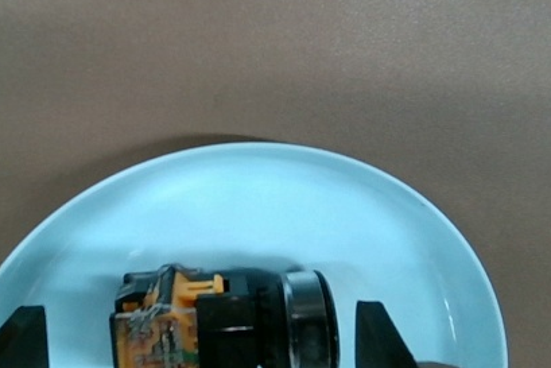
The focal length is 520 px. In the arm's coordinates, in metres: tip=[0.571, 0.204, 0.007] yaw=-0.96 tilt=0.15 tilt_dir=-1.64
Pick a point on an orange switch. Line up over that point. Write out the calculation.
Orange switch: pixel (208, 341)
Where the gripper would land: (204, 313)
Offset right in the image ≈ 0.000 m
Offset up in the image ≈ -0.001 m
Image right, in the arm's axes = (cos(yaw), sin(yaw)) = (cos(-0.96), sin(-0.96)) = (0.574, -0.819)
Image up, in the arm's axes = (-sin(yaw), cos(yaw)) = (0.819, 0.574)
Move = offset right × image right + offset up × image up = 0.000 × (0.574, -0.819) + (-0.001) × (0.819, 0.574) = (-0.001, -0.001) m
Target = tip + move = (0.571, 0.204) + (-0.001, -0.001) = (0.570, 0.203) m
Distance to move = √((-0.001)² + (-0.001)²) = 0.001 m
Lined up already (within 0.02 m)? 0.001 < 0.02, so yes
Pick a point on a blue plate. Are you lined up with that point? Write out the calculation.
Blue plate: pixel (247, 200)
Where the gripper would land: (204, 313)
Offset right in the image ≈ 0.015 m
Offset up in the image ≈ 0.032 m
Image right, in the arm's axes = (cos(yaw), sin(yaw)) = (cos(-0.96), sin(-0.96)) = (0.574, -0.819)
Image up, in the arm's axes = (-sin(yaw), cos(yaw)) = (0.819, 0.574)
Move = offset right × image right + offset up × image up = 0.015 × (0.574, -0.819) + 0.032 × (0.819, 0.574) = (0.035, 0.006) m
Target = tip + move = (0.571, 0.204) + (0.035, 0.006) = (0.606, 0.210) m
Distance to move = √(0.035² + 0.006²) = 0.036 m
Lined up (within 0.02 m)? 0.036 ≥ 0.02, so no
